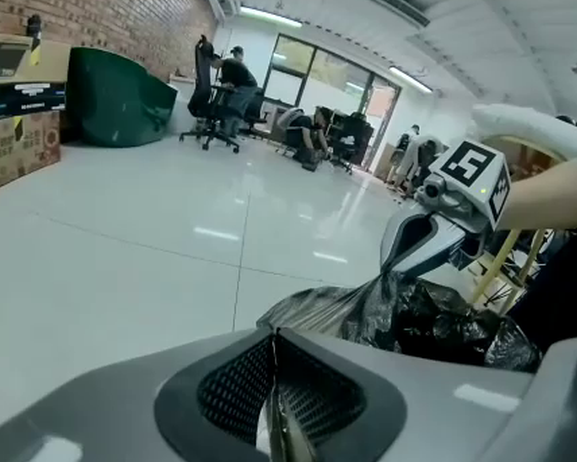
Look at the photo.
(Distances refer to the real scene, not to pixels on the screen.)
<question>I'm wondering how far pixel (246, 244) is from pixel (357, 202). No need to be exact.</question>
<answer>The distance is about 1.5 m.</answer>
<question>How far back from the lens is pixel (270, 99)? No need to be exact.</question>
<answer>Roughly 4.4 m from the viewpoint.</answer>
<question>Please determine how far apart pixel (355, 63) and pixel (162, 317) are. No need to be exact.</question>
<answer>Around 6.3 m, point to point.</answer>
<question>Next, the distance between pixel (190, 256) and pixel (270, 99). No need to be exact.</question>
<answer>That's roughly 5.1 m.</answer>
